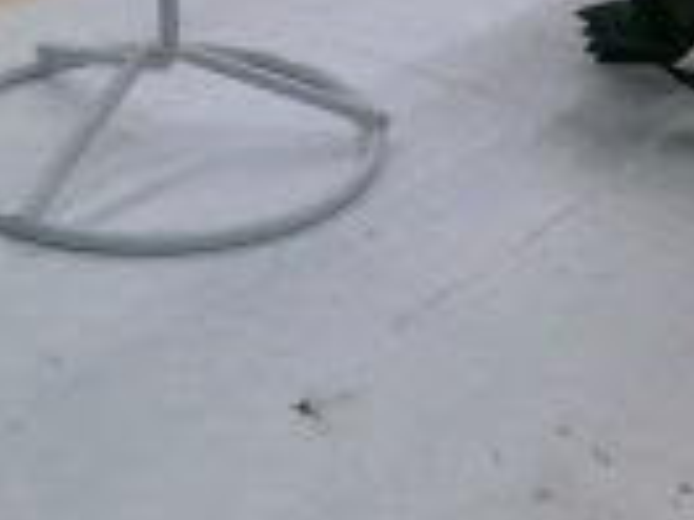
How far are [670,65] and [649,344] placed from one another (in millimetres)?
139

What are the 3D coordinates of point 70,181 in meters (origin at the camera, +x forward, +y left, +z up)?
(0.317, 0.079, 0.022)

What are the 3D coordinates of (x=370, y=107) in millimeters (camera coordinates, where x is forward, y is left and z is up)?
(349, -6, 47)

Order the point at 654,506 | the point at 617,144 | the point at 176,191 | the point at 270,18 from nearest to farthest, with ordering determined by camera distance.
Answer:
the point at 654,506
the point at 176,191
the point at 617,144
the point at 270,18

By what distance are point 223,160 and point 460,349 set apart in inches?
4.21

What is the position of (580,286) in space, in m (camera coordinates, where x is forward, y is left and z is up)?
(0.288, -0.056, -0.006)

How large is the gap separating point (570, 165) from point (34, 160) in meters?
0.157

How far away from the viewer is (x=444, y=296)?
0.279 meters

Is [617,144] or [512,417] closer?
[512,417]

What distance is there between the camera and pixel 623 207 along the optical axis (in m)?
0.323

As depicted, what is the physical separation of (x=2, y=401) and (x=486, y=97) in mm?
208

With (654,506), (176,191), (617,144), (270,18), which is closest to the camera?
(654,506)

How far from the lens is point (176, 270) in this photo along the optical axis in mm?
281

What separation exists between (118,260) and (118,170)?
50 millimetres

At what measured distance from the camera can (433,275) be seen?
0.939 feet

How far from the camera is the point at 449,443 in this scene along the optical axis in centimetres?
23.3

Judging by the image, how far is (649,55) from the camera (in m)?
0.389

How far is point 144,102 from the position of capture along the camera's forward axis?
0.366 metres

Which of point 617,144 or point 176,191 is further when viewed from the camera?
point 617,144

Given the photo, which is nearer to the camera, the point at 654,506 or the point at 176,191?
the point at 654,506

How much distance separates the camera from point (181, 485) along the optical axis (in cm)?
21.7

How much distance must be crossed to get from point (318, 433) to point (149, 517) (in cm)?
4.0

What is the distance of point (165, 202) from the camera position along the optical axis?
0.310m
